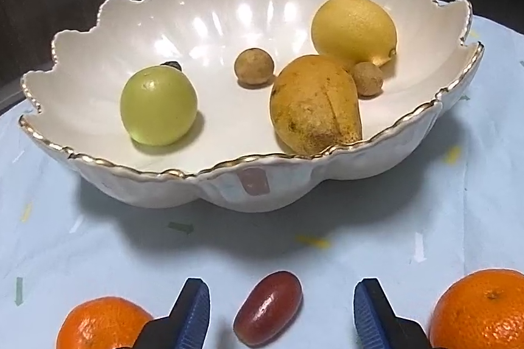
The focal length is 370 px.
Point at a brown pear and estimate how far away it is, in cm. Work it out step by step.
Pixel: (314, 105)
Opposite edges: (270, 118), (357, 91)
Size in pixels = √((357 - 270)² + (118 - 91)²) = 91 px
Real size ≈ 4.8 cm
Distance from the camera = focal length · real size / size in pixels = 370 · 4.8 / 91 = 19.5 cm
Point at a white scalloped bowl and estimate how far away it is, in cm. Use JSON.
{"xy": [140, 179], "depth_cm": 12.8}
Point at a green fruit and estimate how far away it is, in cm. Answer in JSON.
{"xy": [158, 105], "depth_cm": 19.7}
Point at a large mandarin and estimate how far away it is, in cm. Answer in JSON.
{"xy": [493, 323], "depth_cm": 9.9}
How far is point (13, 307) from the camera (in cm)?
15.2
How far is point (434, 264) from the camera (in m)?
0.155
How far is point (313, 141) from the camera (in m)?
0.181
